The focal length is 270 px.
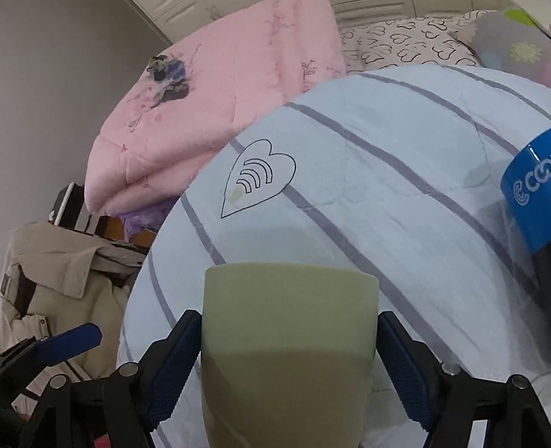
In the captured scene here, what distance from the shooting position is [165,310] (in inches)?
7.59

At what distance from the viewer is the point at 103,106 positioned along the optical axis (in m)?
2.065

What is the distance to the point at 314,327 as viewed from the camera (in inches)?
3.17

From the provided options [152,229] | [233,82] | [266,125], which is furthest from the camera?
[152,229]

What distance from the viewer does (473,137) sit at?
0.456ft

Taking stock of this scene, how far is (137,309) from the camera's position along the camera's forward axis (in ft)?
0.691

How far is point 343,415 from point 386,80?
0.232 m

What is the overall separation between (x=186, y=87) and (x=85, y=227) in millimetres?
1519

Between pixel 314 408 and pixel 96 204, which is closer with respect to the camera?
pixel 314 408

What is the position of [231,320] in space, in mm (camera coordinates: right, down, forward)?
(-15, 32, 87)

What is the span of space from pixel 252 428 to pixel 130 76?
320.7 cm

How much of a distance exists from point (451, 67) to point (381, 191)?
0.152 m

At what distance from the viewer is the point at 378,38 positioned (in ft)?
2.914

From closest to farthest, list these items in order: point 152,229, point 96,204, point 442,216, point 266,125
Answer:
point 442,216, point 266,125, point 96,204, point 152,229

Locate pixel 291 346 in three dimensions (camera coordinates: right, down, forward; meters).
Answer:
(0.005, 0.039, 0.079)

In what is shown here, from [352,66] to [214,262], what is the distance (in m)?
0.967

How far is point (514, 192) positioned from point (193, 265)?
0.692 feet

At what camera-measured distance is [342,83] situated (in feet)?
0.693

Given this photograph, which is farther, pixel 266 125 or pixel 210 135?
pixel 210 135

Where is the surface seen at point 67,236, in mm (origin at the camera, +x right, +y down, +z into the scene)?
(-568, 20, 579)

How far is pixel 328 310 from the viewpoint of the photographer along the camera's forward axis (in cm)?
8.3

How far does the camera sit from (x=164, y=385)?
0.070 meters

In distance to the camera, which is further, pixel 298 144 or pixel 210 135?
pixel 210 135
